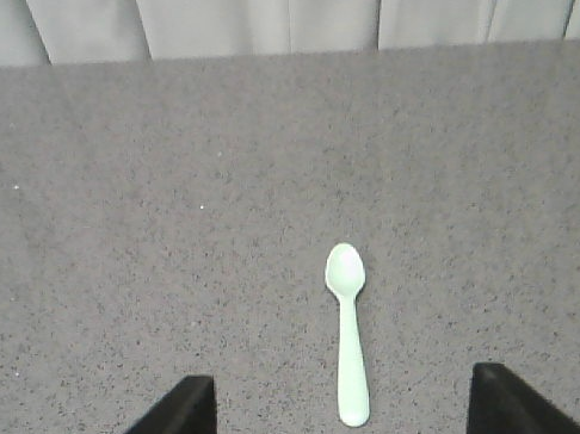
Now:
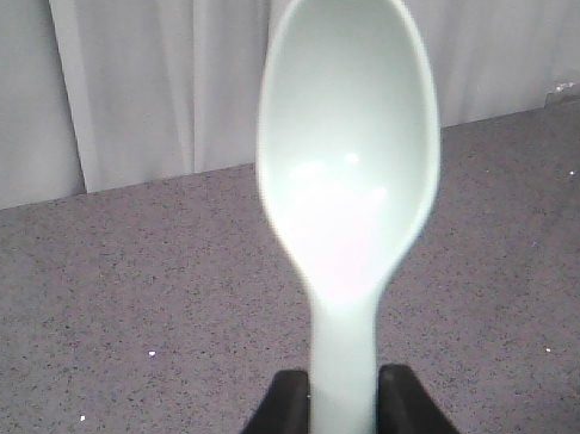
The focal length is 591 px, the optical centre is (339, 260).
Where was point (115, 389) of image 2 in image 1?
[380, 216]
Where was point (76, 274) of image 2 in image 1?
[359, 111]
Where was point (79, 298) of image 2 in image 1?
[358, 132]
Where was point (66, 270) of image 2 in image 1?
[350, 105]
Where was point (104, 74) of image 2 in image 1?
out of view
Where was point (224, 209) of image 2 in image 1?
[518, 73]
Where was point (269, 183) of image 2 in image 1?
moved
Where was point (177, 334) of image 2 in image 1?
[448, 181]
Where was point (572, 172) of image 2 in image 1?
out of view
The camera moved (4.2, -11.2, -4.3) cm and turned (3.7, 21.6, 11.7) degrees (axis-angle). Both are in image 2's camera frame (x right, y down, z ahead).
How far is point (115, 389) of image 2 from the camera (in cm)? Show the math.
Match in image 1: (380, 216)
Lens distortion: small
With the camera's turn undone = (380, 216) rotated by (-3.7, -21.6, -11.7) degrees = (146, 269)
Parallax in y = 269 - 389 = -120 px
Pixels from centre = 269 - 260 = 9 px
Depth = (focal length · move down - pixels from centre · move ahead) / parallax = (591 · (-11.2) - 9 · (-4.3)) / (-120) = (-6619.2 - (-38.7)) / (-120) = -6580.5 / (-120) = 54.8 cm
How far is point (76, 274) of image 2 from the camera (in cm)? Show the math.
Match in image 1: (359, 111)
Lens distortion: small
With the camera's turn undone = (359, 111) rotated by (-3.7, -21.6, -11.7) degrees = (101, 165)
Parallax in y = 165 - 274 = -109 px
Pixels from centre = 165 - 260 = -95 px
Depth = (focal length · move down - pixels from centre · move ahead) / parallax = (591 · (-11.2) - (-95) · (-4.3)) / (-109) = (-6619.2 - 408.5) / (-109) = -7027.7 / (-109) = 64.5 cm
